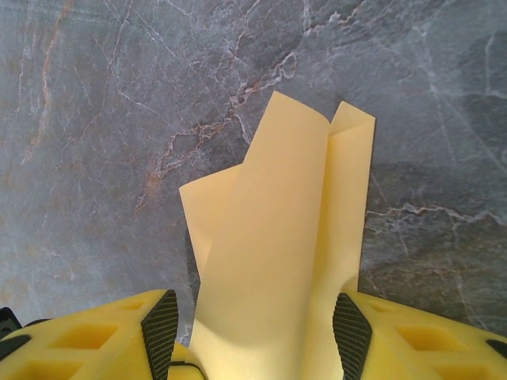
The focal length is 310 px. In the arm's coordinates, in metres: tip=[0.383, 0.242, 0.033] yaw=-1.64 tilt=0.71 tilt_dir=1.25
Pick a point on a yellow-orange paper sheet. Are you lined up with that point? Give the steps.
Yellow-orange paper sheet: at (275, 221)
Spot straight below the gripper: (261, 300)
Gap right in the image ~ 0.001 m
Gap up in the image ~ 0.025 m
Image right, in the arm's axes = (cos(yaw), sin(yaw)) = (cos(-1.64), sin(-1.64)) = (-0.069, -0.998)
Image up, in the arm's axes = (-sin(yaw), cos(yaw)) = (0.998, -0.069)
Move = gap right * image right + gap up * image up = 0.001 * (-0.069, -0.998) + 0.025 * (0.998, -0.069) = (0.025, -0.003) m
Goal = tip + move = (0.383, 0.242) + (0.025, -0.003) = (0.408, 0.239) m
Distance to move = sqrt(0.025**2 + (-0.003)**2) = 0.025 m
Lined up (within 0.02 m)? 0.025 >= 0.02, so no
